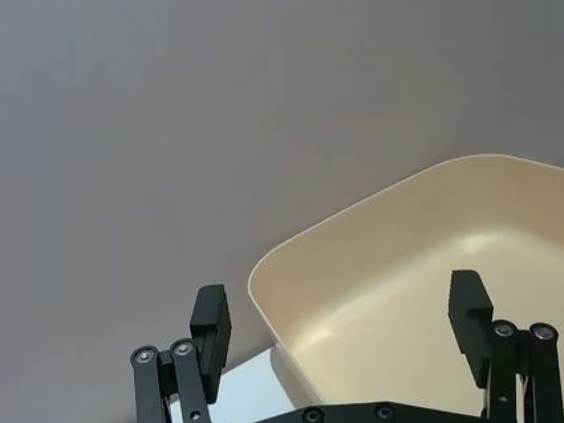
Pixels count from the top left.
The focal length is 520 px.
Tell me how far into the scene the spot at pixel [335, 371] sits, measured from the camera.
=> 350 mm
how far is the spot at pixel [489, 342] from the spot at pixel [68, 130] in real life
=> 264 mm
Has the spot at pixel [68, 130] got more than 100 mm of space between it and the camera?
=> Yes
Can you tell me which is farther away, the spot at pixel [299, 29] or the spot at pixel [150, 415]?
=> The spot at pixel [299, 29]
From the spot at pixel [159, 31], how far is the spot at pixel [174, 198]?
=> 107 mm
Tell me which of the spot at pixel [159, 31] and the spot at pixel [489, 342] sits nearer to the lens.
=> The spot at pixel [489, 342]
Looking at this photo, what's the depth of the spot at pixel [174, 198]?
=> 356 mm
